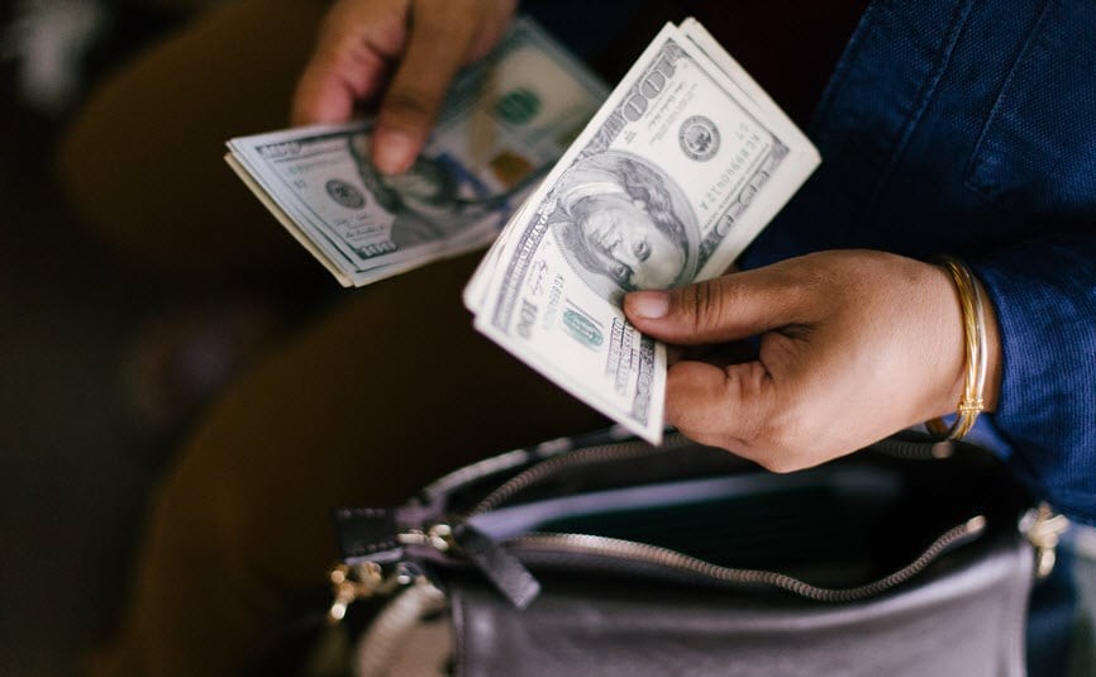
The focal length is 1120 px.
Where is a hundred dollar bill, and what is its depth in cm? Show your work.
Pixel: (639, 222)
Endpoints: (541, 370), (742, 70)
Size in pixels = sqrt((742 - 541)^2 + (370 - 70)^2) = 361 px
Physical size ≈ 11.7 cm
Depth = focal length * physical size / size in pixels = 1120 * 11.7 / 361 = 36.3 cm
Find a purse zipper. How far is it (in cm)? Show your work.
Pixel: (742, 576)
Endpoints: (506, 542), (973, 538)
Size in pixels = sqrt((973 - 506)^2 + (542 - 538)^2) = 467 px
Physical size ≈ 15.2 cm
Depth = focal length * physical size / size in pixels = 1120 * 15.2 / 467 = 36.5 cm
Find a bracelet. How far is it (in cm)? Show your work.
Pixel: (972, 353)
Endpoints: (961, 438), (970, 268)
Size in pixels = sqrt((970 - 961)^2 + (438 - 268)^2) = 170 px
Physical size ≈ 5.0 cm
Depth = focal length * physical size / size in pixels = 1120 * 5.0 / 170 = 32.9 cm
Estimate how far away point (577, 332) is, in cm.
32.7
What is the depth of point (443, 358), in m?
0.45
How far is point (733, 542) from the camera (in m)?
0.40
